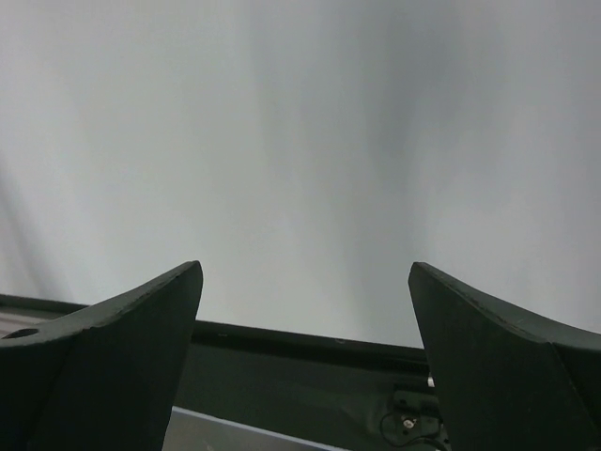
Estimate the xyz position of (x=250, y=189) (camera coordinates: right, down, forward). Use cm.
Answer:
(-5.0, -3.9, 37.8)

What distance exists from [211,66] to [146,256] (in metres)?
0.26

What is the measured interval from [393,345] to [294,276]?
5.00 inches

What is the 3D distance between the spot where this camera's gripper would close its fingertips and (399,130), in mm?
202

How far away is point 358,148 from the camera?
0.32m

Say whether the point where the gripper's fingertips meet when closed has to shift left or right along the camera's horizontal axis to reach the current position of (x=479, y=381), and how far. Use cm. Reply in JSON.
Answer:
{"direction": "right", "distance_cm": 4.6}

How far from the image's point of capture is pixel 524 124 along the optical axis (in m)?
0.27

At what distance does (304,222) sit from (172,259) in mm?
194

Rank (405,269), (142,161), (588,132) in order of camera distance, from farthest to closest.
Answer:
(142,161), (405,269), (588,132)

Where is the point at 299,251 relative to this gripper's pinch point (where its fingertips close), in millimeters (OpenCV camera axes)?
(2, 9, 232)

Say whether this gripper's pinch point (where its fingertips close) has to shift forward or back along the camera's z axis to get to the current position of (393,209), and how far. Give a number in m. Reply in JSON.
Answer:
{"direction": "forward", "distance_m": 0.178}

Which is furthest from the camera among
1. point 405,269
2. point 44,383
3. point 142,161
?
point 142,161

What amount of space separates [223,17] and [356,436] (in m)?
0.47

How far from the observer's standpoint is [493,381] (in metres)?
0.08

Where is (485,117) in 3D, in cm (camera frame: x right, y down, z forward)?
(14.6, -8.4, 27.6)

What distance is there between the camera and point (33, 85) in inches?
17.73

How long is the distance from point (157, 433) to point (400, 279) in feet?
0.92

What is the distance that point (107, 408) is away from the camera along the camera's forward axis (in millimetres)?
79

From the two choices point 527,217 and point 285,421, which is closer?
point 527,217

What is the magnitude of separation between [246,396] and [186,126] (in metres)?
0.35

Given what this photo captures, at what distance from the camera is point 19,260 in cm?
59.5

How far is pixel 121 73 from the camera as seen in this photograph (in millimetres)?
393

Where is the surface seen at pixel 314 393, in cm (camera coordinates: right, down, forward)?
(1.9, 20.1, 43.1)

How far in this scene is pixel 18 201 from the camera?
54.3 centimetres

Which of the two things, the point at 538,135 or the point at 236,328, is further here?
the point at 236,328

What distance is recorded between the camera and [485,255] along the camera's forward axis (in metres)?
0.31

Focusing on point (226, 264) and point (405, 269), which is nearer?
point (405, 269)
